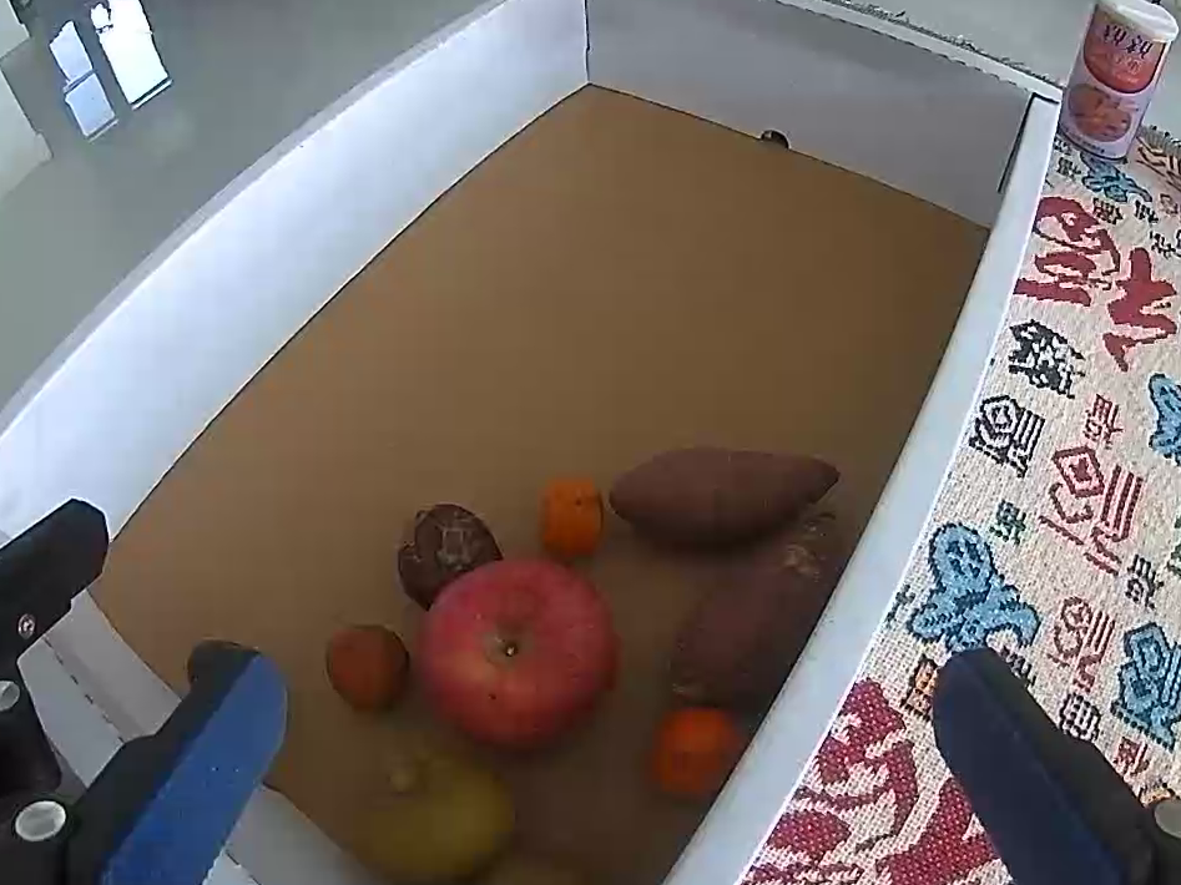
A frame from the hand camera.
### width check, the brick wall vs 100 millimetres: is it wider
not in frame

### Locate a white-walled box with one point.
<195, 312>

